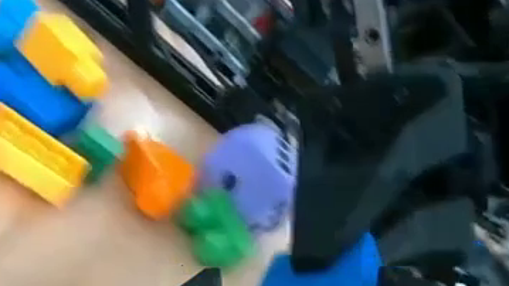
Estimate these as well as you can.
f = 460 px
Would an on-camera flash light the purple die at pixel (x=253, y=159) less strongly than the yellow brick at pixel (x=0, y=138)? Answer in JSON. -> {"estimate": "yes"}
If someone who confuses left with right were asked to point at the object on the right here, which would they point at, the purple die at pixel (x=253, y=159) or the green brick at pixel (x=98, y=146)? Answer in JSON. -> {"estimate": "the green brick"}
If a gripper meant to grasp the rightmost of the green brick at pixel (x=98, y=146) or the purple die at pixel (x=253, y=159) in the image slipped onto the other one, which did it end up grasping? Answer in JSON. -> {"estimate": "the green brick"}
